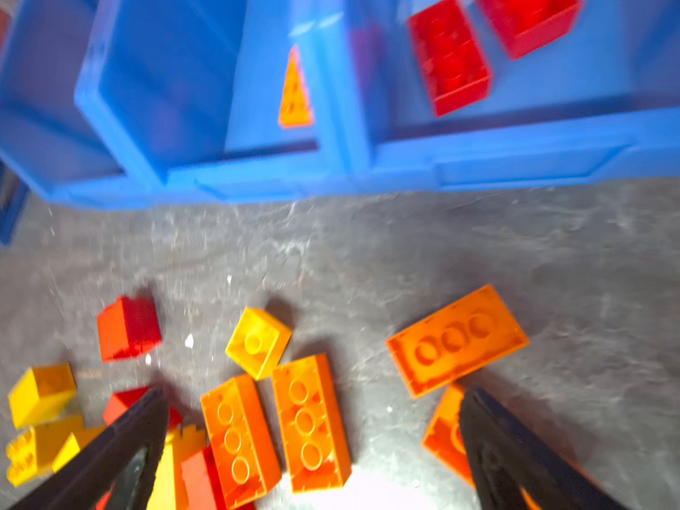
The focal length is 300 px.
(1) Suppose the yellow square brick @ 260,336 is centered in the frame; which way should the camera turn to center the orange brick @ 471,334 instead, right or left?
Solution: Right.
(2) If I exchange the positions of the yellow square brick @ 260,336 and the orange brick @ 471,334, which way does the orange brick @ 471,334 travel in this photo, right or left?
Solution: Left.
